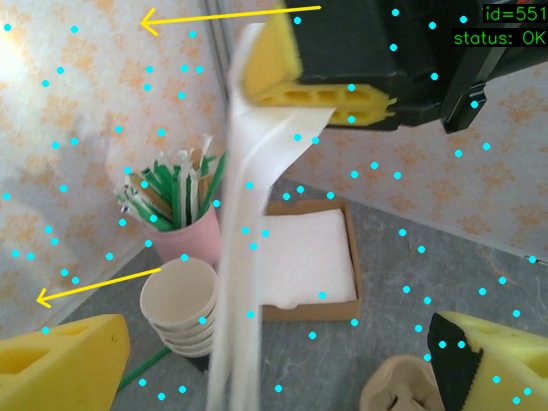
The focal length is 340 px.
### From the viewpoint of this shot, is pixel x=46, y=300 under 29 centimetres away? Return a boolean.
False

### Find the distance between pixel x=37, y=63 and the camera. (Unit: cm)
46.6 centimetres.

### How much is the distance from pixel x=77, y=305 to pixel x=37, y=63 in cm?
39.8 centimetres.

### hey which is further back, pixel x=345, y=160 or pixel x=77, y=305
Pixel x=345, y=160.

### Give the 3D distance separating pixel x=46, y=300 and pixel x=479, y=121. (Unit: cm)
78.1 centimetres.

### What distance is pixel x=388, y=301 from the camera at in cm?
52.2 centimetres.

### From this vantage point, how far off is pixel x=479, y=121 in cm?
52.1 centimetres.

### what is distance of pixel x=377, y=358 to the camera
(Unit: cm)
46.2 centimetres.

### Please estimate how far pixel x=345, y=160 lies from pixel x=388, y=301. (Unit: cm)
32.4 centimetres.

